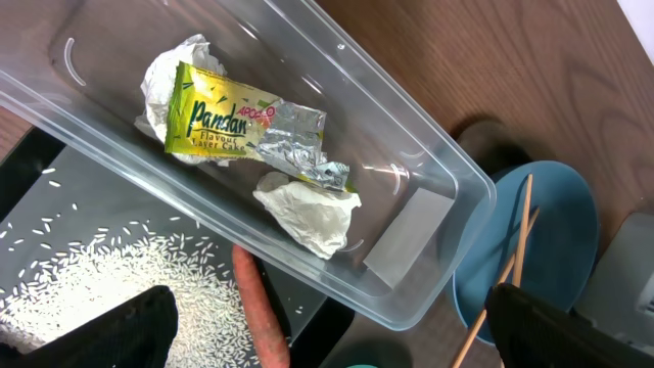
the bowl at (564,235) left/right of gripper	right
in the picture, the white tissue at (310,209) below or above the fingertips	above
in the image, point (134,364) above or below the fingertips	below
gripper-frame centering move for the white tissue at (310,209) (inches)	0.6 left / 2.4 down
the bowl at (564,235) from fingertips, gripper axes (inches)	11.1 right / 6.1 down / 10.1 forward
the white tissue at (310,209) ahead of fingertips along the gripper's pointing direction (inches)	6.2
